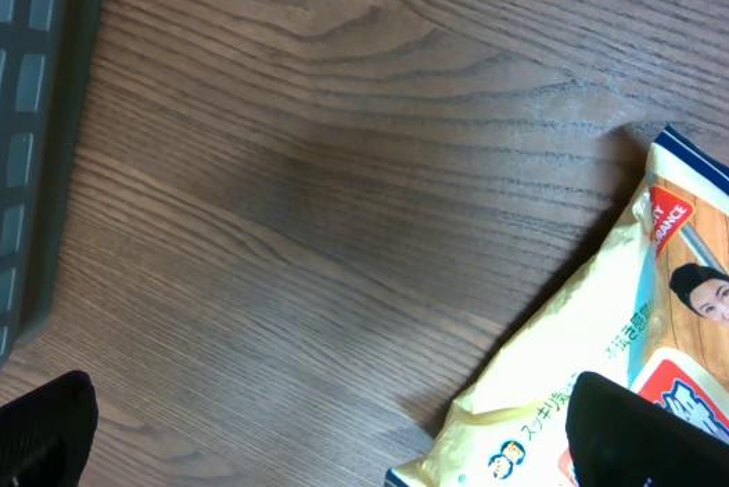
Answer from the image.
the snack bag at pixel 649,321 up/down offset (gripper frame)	4.0 centimeters down
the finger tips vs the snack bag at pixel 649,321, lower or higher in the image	lower
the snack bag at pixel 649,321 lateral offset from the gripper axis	13.5 centimeters right
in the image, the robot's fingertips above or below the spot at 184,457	above
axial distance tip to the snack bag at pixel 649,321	8.0 centimeters
